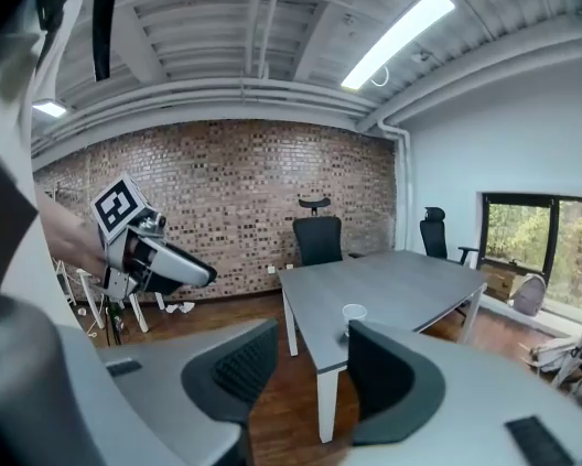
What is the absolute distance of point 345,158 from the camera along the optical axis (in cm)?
222.5

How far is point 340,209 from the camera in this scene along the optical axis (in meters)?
2.285

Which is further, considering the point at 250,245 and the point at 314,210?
the point at 250,245

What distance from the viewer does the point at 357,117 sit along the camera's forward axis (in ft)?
7.042

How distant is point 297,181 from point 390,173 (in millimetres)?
1643

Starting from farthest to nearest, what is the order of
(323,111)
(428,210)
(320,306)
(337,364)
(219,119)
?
(323,111) → (219,119) → (428,210) → (320,306) → (337,364)

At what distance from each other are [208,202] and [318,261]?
145.7 centimetres

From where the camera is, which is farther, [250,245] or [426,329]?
[250,245]

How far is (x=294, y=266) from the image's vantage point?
2234 mm

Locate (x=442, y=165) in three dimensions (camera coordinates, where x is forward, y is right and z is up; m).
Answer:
(1.589, 1.977, 0.923)

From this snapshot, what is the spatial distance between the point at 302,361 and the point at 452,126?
10.185 ft

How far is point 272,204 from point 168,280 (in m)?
1.926

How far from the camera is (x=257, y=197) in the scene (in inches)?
80.49

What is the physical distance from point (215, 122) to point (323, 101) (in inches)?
54.48

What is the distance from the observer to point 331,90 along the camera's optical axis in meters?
1.588

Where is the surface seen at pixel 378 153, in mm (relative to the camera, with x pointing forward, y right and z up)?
(2334, 1396, 1316)

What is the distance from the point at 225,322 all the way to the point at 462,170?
10.894 ft

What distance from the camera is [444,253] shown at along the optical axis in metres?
1.397

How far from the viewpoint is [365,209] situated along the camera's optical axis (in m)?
2.372

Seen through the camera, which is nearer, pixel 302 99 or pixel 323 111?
pixel 302 99

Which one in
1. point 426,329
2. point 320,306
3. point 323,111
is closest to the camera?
point 320,306

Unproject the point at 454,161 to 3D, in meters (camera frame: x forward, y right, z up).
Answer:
(1.412, 2.022, 0.936)

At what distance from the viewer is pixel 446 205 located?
1.610 meters
